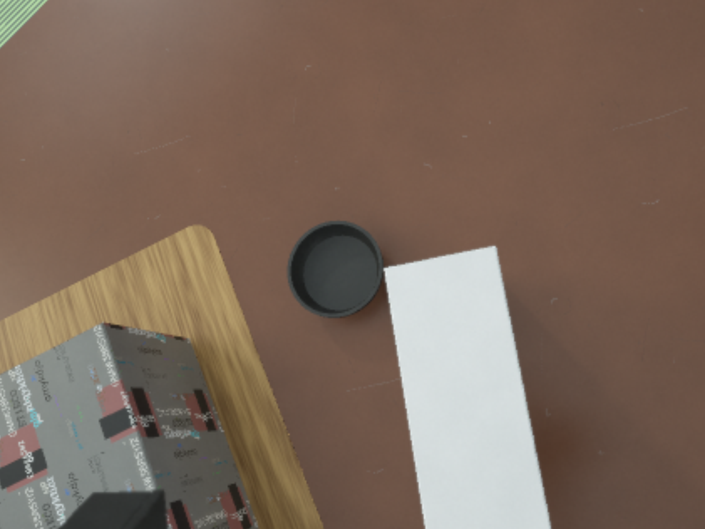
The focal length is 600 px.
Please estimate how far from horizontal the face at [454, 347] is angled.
0°
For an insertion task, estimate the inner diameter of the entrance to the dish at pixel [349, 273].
53 millimeters
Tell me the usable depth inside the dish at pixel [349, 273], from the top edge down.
12 millimeters
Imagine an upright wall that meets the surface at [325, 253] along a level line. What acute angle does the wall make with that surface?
90°
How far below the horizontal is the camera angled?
70°
